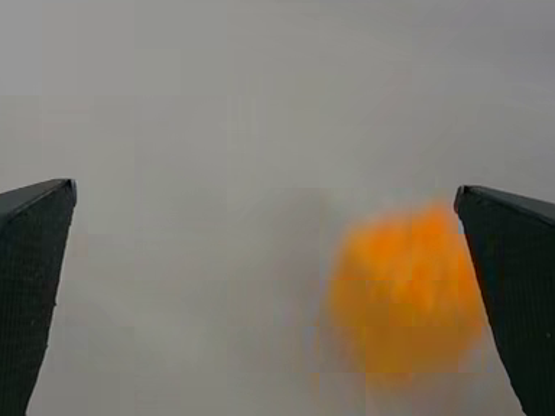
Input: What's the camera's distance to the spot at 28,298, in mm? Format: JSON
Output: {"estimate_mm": 76}
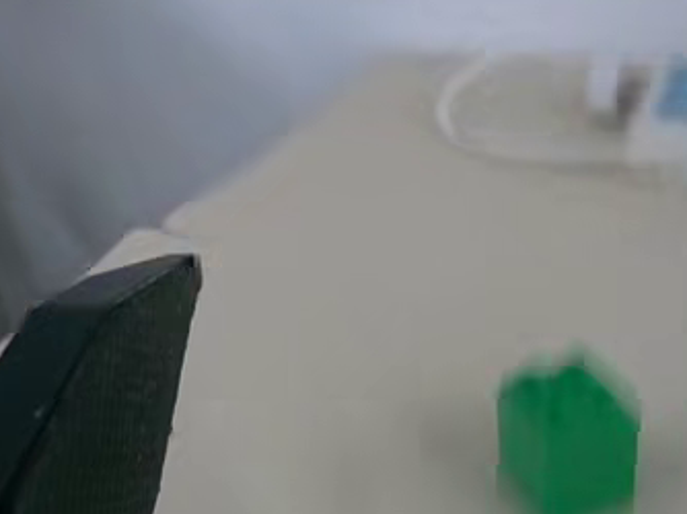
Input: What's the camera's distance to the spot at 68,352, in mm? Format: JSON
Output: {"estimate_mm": 73}
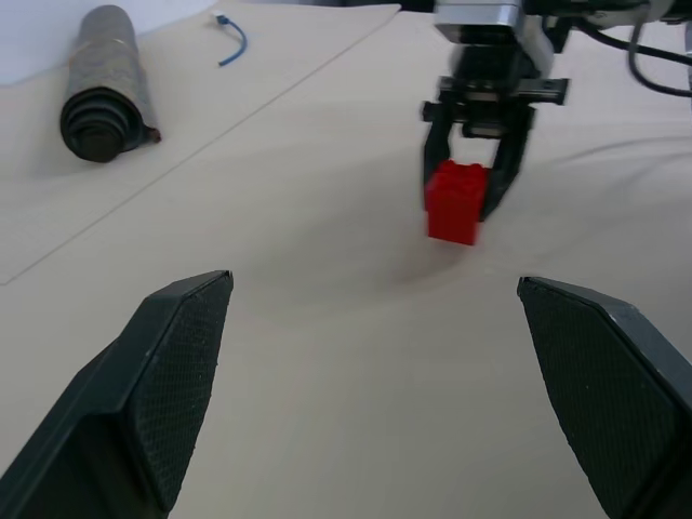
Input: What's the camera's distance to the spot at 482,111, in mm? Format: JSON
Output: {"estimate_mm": 271}
